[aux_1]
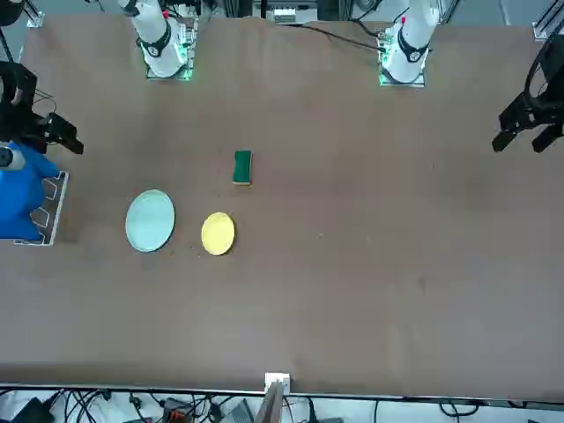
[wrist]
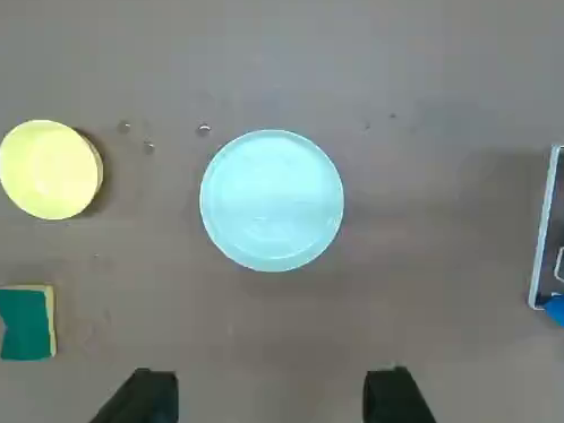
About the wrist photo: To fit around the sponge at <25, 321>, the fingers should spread 6.7 cm.
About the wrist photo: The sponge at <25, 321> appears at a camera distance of 58.7 cm.
